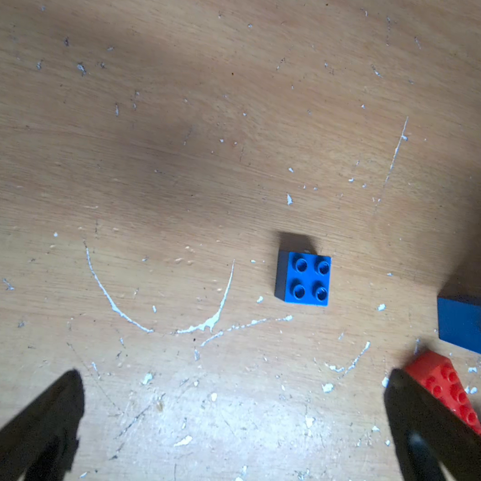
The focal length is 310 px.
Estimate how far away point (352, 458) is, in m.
0.231
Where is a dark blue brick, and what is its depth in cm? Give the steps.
Position in the image: (304, 270)
Endpoints: (276, 276), (329, 281)
Apparent span = sqrt((329 - 276)^2 + (281 - 276)^2) = 53 px
Real span: about 3.6 cm
Depth = focal length * real span / apparent span = 310 * 3.6 / 53 = 21.1 cm
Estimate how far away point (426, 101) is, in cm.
26.6
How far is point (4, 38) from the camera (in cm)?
19.7
